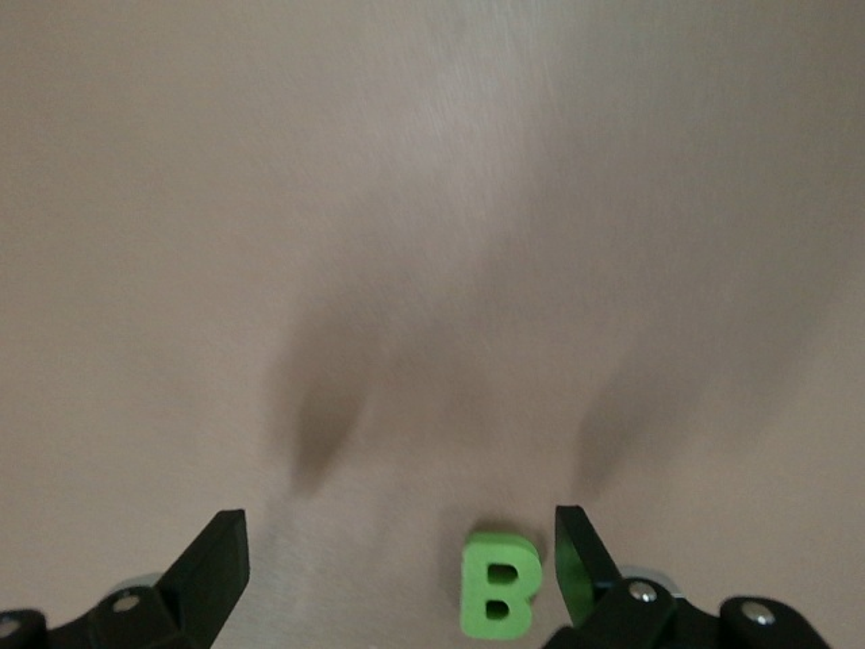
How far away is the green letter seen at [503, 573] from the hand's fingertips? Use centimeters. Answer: 3.8 centimeters.
